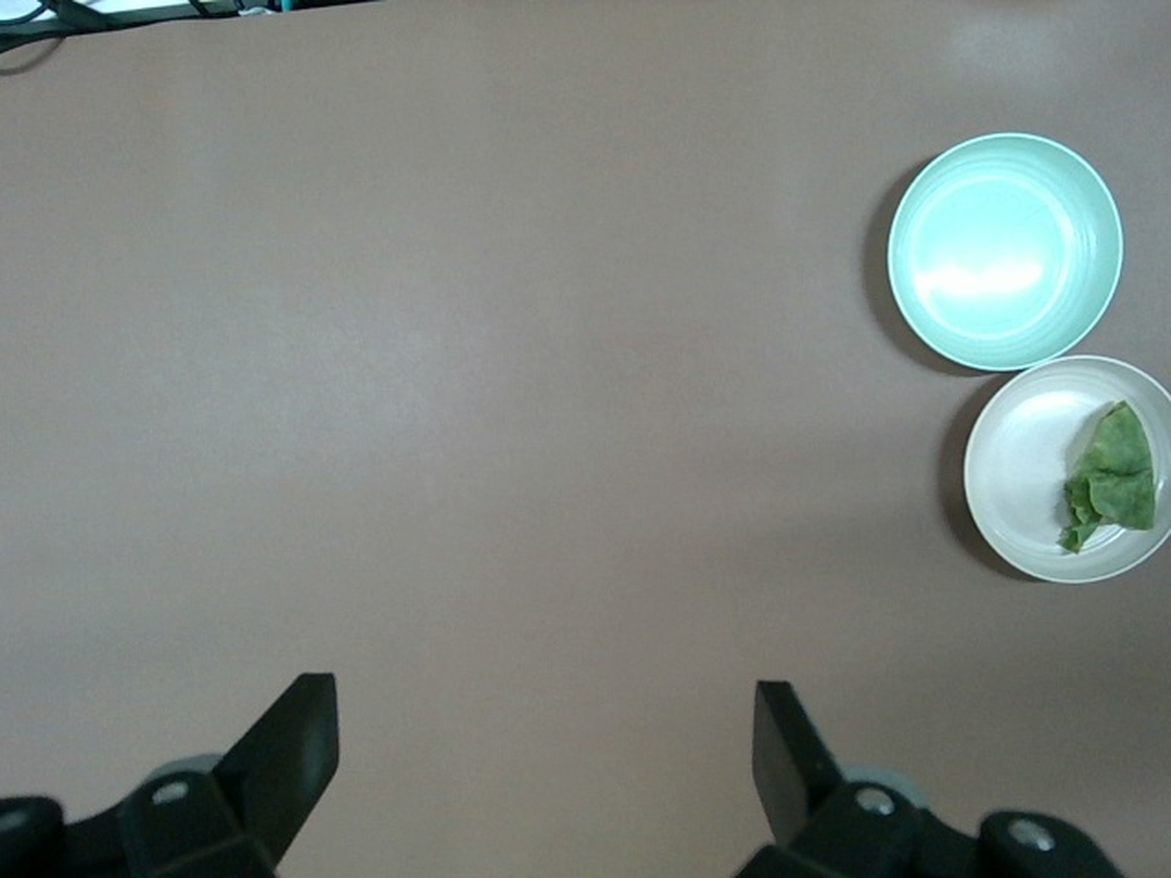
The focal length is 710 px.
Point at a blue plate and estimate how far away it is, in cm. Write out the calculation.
Location: (1007, 233)
Edge pixels: (892, 289), (1116, 214)
Apparent size = sqrt((1116 - 892)**2 + (289 - 214)**2) = 236 px
Physical size ~ 19.8 cm
Distance from the camera = focal length * physical size / apparent size = 710 * 19.8 / 236 = 59.6 cm
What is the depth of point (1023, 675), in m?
0.643
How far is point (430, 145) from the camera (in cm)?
61.8
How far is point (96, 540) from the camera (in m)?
0.643
